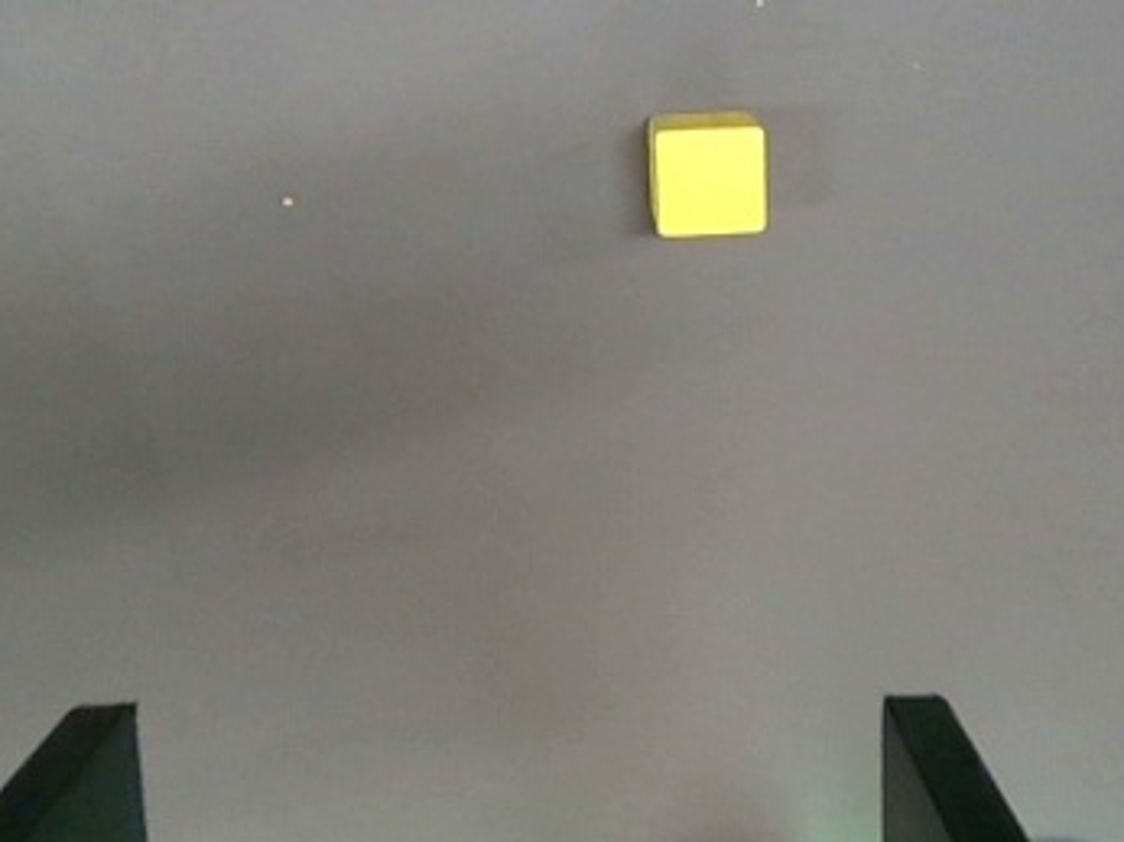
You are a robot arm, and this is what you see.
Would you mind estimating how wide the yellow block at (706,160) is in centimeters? 5 cm.
